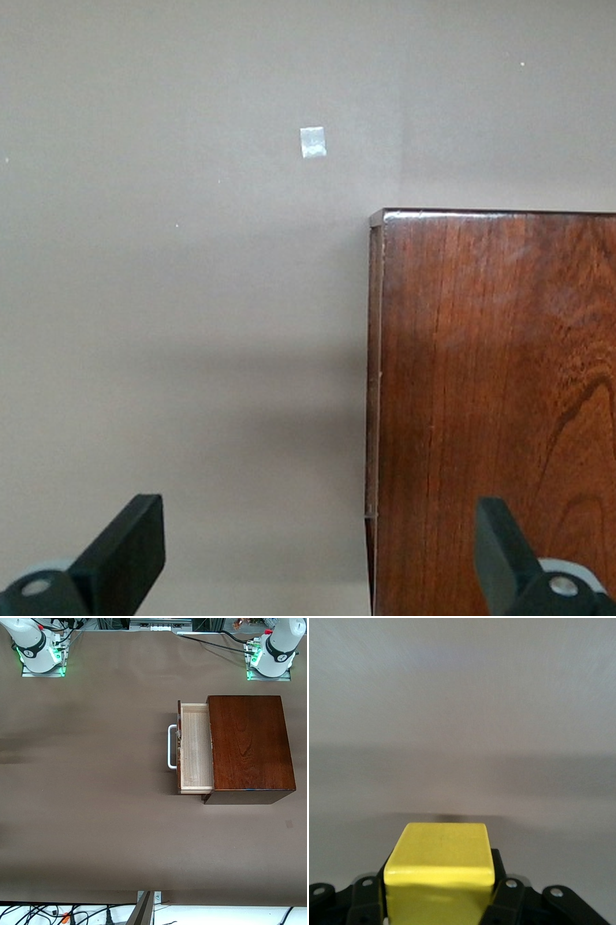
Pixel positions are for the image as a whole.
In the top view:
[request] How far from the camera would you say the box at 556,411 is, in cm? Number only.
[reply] 35.7
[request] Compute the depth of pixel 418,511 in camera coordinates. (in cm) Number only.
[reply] 37.4
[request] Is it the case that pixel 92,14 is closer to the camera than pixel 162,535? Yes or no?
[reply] No
